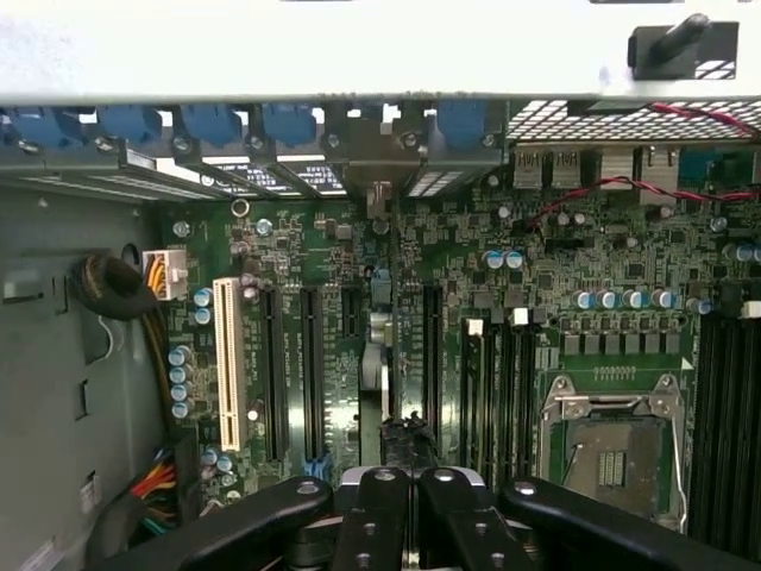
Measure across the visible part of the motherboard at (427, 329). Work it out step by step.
Actual span ≈ 27.5 cm
Opposite edges: (167, 313), (699, 346)
Span in pixels = √((699 − 167)² + (346 − 313)²) = 533 px
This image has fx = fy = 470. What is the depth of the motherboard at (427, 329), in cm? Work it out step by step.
Depth = focal length × actual span / span in pixels = 470 × 27.5 / 533 = 24.2 cm
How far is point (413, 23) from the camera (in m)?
0.082
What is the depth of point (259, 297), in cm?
23.2
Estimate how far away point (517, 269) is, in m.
0.236
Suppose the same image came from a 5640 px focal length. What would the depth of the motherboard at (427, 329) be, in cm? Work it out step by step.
Depth = focal length × actual span / span in pixels = 5640 × 27.5 / 533 = 291.0 cm
